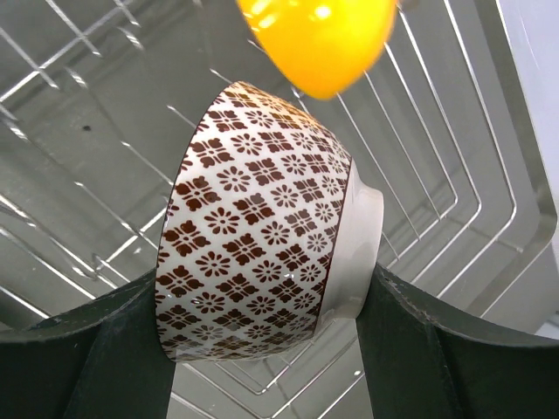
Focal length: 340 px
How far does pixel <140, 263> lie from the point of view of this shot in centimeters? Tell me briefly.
Somewhere near 26.8 centimeters.
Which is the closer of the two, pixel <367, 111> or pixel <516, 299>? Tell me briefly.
Pixel <367, 111> is closer.
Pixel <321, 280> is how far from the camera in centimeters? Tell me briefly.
The depth is 10.2 centimeters.
